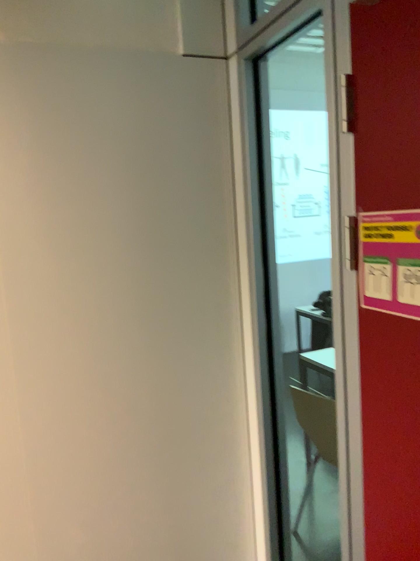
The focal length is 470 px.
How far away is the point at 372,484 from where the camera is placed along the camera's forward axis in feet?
3.52

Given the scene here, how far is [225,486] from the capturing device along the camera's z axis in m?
1.64

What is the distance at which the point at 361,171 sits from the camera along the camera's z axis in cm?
100

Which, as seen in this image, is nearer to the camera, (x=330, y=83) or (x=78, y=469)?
(x=330, y=83)

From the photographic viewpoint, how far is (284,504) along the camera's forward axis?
1.64 m

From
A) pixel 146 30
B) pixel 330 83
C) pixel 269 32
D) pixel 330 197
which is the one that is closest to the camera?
pixel 330 83

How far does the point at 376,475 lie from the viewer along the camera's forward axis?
3.47 ft

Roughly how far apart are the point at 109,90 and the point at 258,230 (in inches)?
24.6

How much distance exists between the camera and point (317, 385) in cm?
170

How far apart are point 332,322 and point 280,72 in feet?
3.10

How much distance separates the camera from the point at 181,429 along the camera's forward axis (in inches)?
61.4

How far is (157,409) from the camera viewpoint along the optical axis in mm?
1519

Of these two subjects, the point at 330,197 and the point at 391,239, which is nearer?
the point at 391,239

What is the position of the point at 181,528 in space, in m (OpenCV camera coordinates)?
(-0.09, 0.86, 1.59)

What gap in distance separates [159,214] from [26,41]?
23.9 inches

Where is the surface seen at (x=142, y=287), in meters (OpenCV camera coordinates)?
(-0.21, 0.04, 1.46)

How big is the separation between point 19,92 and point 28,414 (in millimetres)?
918

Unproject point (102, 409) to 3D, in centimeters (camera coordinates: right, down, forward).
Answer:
(-33, 42, 145)

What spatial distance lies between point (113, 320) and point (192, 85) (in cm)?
78

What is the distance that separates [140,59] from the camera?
1411 mm

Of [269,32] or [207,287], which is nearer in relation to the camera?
[269,32]

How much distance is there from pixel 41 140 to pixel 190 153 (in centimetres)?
45

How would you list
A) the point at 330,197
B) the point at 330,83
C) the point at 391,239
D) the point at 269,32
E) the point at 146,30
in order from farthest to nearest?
1. the point at 146,30
2. the point at 269,32
3. the point at 330,197
4. the point at 330,83
5. the point at 391,239
